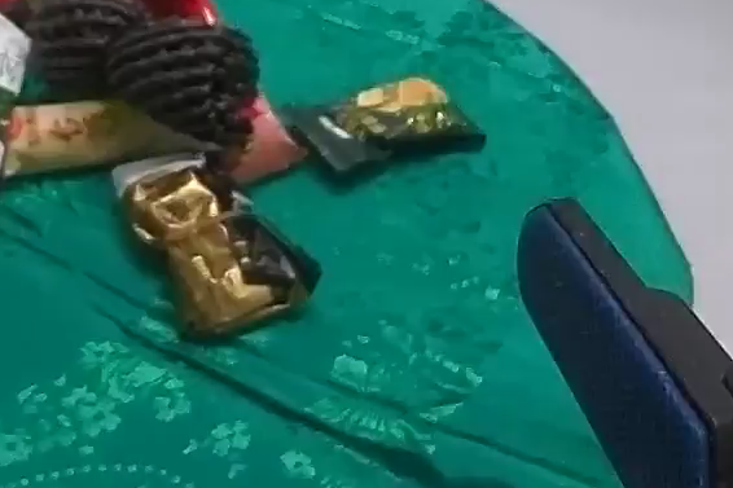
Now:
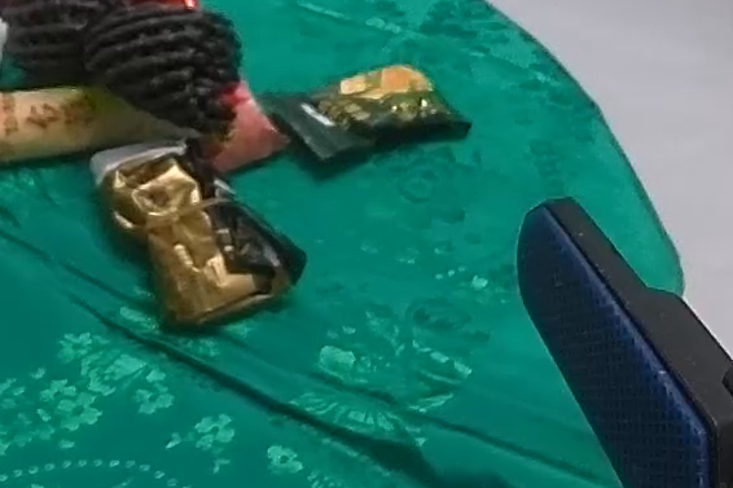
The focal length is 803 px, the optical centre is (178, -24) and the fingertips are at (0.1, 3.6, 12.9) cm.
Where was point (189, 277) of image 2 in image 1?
[207, 288]
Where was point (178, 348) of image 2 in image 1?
[196, 357]
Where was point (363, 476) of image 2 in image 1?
[374, 482]
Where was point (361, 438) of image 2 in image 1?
[373, 444]
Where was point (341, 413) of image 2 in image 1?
[353, 420]
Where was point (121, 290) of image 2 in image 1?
[141, 300]
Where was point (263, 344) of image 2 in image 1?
[280, 353]
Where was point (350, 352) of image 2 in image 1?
[363, 361]
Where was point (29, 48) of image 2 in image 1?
[52, 61]
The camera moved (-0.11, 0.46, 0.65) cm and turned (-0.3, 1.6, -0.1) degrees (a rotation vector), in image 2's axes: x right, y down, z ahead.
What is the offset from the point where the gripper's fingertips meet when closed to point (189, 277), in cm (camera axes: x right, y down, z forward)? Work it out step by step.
Match in image 1: (207, 288)
Lens distortion: too large to triangulate
Depth ≈ 25.4 cm
Right of the camera ≈ 0.4 cm
Down from the camera ≈ 10.0 cm
From the fingertips = (right, down, depth) − fingertips = (0.4, 10.0, 25.4) − (0.1, 3.6, 12.9) = (0.3, 6.4, 12.5) cm
Between the fingers? no
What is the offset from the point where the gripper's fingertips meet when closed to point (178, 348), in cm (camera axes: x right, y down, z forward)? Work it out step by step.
Match in image 1: (196, 357)
Lens distortion: too large to triangulate
Depth ≈ 24.3 cm
Right of the camera ≈ 0.0 cm
Down from the camera ≈ 12.2 cm
From the fingertips = (right, down, depth) − fingertips = (0.0, 12.2, 24.3) − (0.1, 3.6, 12.9) = (-0.1, 8.6, 11.4) cm
Between the fingers? no
